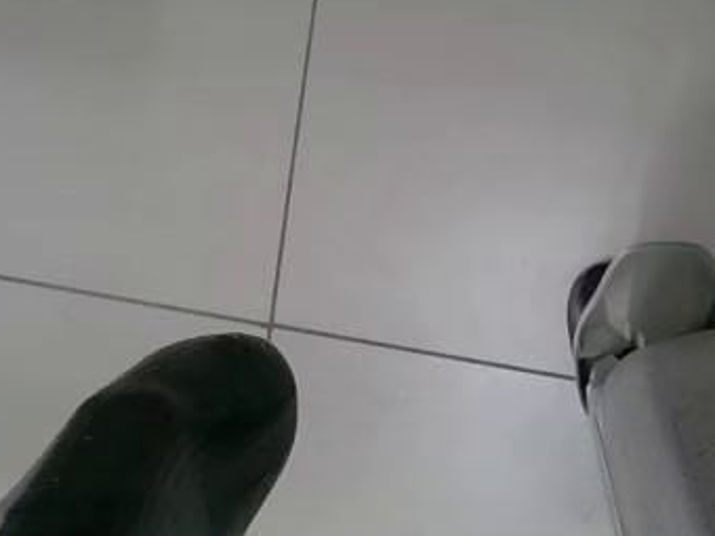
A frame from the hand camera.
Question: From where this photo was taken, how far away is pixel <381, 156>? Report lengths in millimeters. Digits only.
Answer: 614

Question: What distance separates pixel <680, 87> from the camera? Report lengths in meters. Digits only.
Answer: 0.561

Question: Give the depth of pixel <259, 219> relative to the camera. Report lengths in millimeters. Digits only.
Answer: 642

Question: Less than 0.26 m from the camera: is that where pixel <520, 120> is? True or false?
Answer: false

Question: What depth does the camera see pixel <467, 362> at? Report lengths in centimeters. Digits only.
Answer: 62.4

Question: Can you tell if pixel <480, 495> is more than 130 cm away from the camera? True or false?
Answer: false

